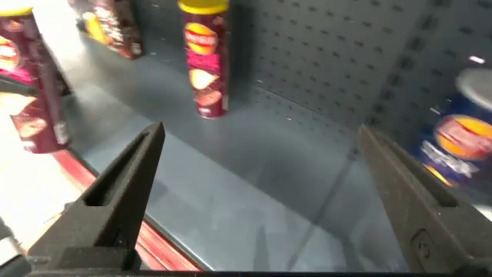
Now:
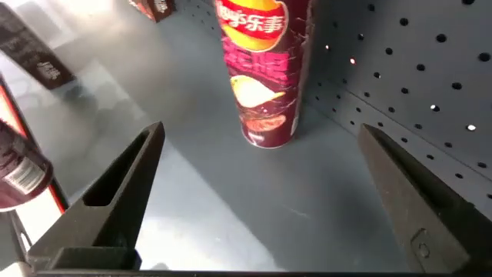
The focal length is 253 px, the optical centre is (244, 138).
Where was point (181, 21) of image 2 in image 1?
[149, 59]
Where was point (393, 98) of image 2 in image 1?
[270, 80]
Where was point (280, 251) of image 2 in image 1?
[224, 164]
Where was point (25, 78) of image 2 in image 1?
hidden
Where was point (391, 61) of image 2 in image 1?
[264, 61]
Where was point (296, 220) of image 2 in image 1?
[232, 150]
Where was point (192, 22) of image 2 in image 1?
[157, 60]
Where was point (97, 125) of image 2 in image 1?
[96, 117]
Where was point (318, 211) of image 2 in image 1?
[243, 145]
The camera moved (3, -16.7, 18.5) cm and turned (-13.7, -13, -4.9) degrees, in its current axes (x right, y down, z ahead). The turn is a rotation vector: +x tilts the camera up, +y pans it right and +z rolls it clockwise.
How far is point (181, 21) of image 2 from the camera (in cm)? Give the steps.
In image 1: (149, 59)
Lens distortion: small
With the camera's turn undone = (149, 59) rotated by (13.7, 13, 4.9) degrees = (214, -14)
Shift in y = -14 - 21 = -35 px
Pixels from centre = -14 - 138 = -152 px
Depth = (focal length * move down - pixels from centre * move ahead) / shift = (253 * (-16.7) - (-152) * 18.5) / (-35) = (-4225.1 - (-2812)) / (-35) = -1413.1 / (-35) = 40.4 cm
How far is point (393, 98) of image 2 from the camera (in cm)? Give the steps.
In image 1: (270, 80)
Lens distortion: small
With the camera's turn undone = (270, 80) rotated by (13.7, 13, 4.9) degrees = (345, 11)
Shift in y = 11 - 98 = -87 px
Pixels from centre = 11 - 138 = -127 px
Depth = (focal length * move down - pixels from centre * move ahead) / shift = (253 * (-16.7) - (-127) * 18.5) / (-87) = (-4225.1 - (-2349.5)) / (-87) = -1875.6 / (-87) = 21.6 cm
